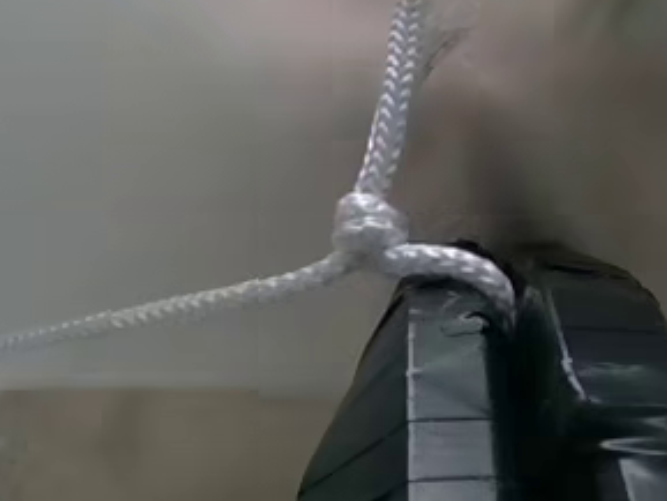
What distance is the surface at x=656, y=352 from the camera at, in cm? 6.7 cm
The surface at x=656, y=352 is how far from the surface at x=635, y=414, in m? 0.007 m
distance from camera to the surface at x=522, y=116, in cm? 8.5 cm
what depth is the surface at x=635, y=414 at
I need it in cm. 6.2 cm
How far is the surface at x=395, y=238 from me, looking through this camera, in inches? 3.2 in
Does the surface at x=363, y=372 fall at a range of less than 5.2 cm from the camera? no
